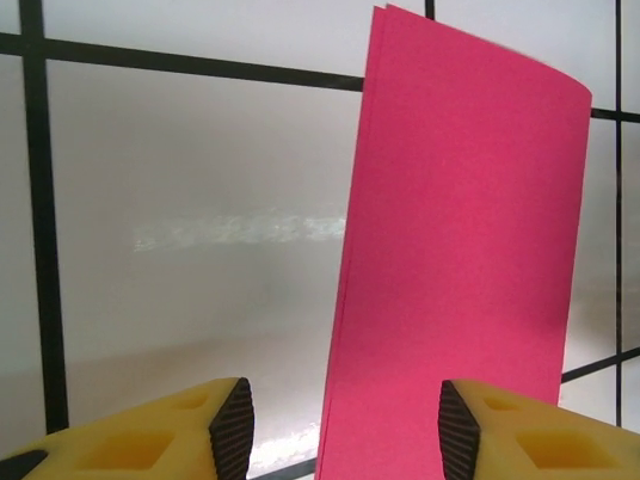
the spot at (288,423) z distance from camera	12.2 cm
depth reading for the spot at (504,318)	15.8 cm
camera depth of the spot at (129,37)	9.9 cm
